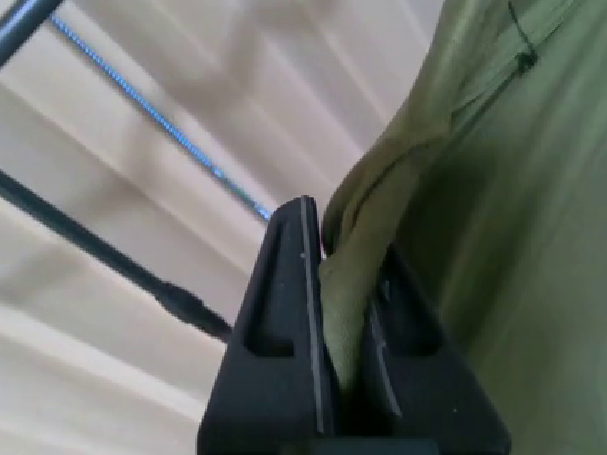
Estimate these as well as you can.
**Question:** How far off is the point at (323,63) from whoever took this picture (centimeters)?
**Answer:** about 73.7 centimeters

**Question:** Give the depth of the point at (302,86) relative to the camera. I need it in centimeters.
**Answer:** about 72.0 centimeters

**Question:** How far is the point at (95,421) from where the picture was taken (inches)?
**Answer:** about 36.9 inches

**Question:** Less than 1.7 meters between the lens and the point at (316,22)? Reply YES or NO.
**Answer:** YES

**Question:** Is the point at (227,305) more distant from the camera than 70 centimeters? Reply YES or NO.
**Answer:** YES

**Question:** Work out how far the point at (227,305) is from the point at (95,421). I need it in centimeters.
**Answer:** about 37.8 centimeters

